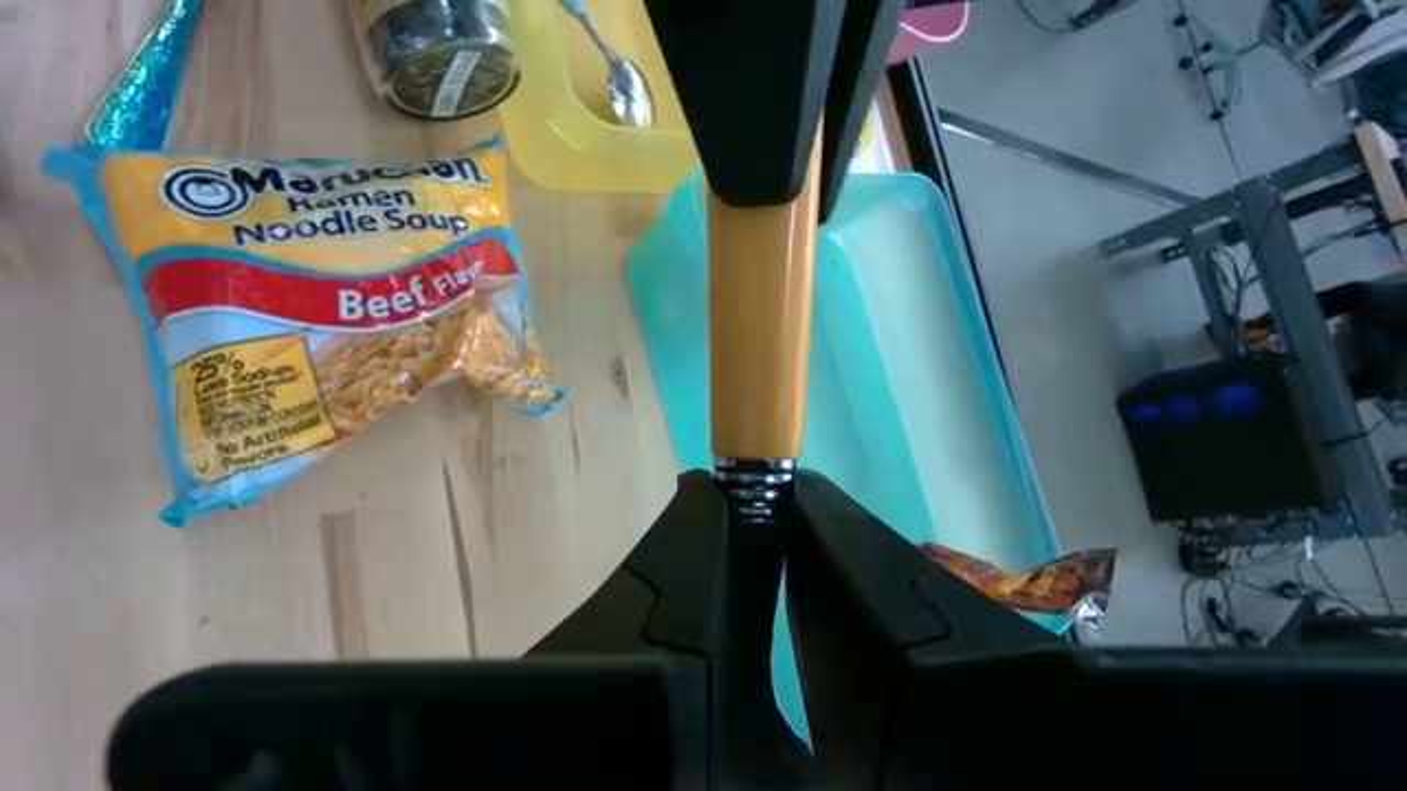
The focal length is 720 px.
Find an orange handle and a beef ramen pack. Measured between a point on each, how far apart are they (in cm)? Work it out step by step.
Orange handle: pixel (757, 330), depth ≈ 9.7 cm
Beef ramen pack: pixel (330, 308), depth ≈ 21.5 cm
Gap across the image ≈ 12.0 cm
Depth gap = 21.5 - 9.7 = 11.8 cm
Distance = √(gap across the image² + depth gap²) = √(12.0² + 11.8²) = 16.8 cm
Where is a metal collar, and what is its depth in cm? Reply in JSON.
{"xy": [755, 475], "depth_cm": 9.9}
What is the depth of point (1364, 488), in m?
2.083
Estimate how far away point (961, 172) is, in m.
2.397
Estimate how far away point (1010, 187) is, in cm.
257.1
